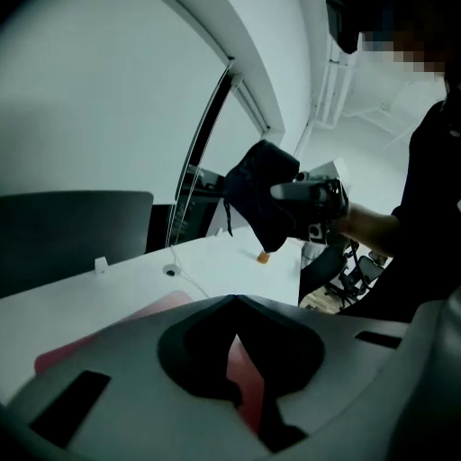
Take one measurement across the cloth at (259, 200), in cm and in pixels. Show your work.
Actual span ≈ 13.3 cm
Edge pixels: (258, 238), (263, 140)
Span in the image = sqrt((263 - 258)^2 + (238 - 140)^2) = 98 px
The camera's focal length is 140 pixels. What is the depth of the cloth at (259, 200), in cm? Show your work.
Depth = focal length * actual span / span in the image = 140 * 13.3 / 98 = 19.0 cm
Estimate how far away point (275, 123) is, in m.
1.049
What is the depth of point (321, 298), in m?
2.280
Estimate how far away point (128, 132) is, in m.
0.325
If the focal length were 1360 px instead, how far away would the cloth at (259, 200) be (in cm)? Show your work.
Depth = focal length * actual span / span in the image = 1360 * 13.3 / 98 = 184.6 cm
